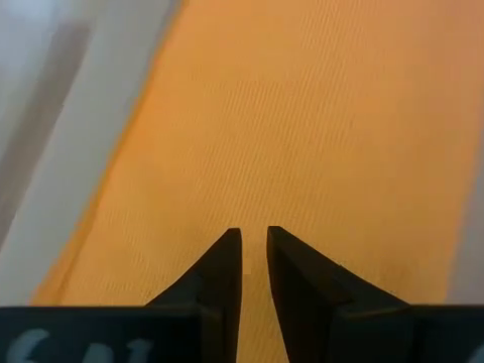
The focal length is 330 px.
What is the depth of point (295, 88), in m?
0.151
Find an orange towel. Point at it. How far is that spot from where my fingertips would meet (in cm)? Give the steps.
Where the fingertips would meet: at (252, 242), depth ≈ 11.0 cm
Orange towel: at (307, 124), depth ≈ 14.5 cm
Forward = object depth - fingertip depth = 14.5 - 11.0 = 3.5 cm
Right of the fingertips ≈ 2.8 cm
Down from the fingertips ≈ -4.6 cm
Distance = √(forward² + right² + down²) = √(3.5² + 2.8² + (-4.6)²) = 6.4 cm
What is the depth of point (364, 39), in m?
0.151
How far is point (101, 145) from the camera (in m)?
0.171
